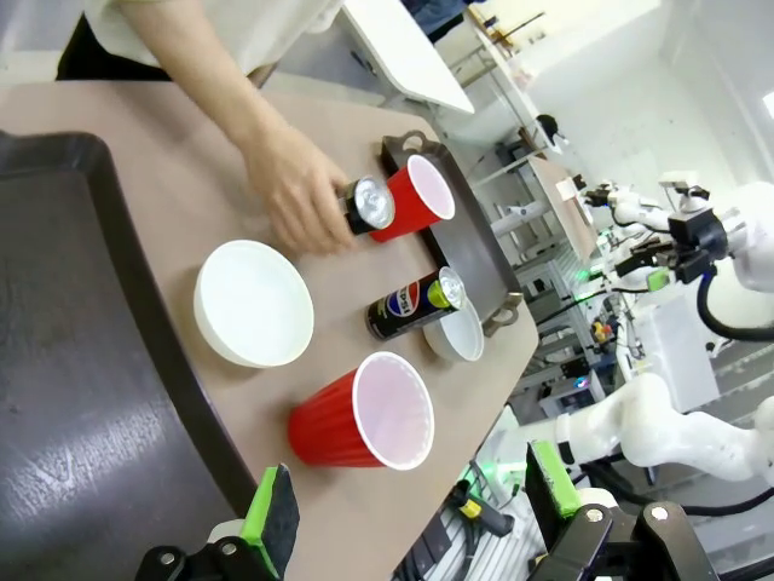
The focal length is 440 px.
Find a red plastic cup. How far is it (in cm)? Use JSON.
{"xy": [393, 418], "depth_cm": 38.6}
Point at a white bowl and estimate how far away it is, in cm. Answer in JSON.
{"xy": [254, 311], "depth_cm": 34.6}
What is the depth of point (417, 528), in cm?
45.1
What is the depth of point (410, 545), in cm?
43.2
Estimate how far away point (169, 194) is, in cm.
37.6
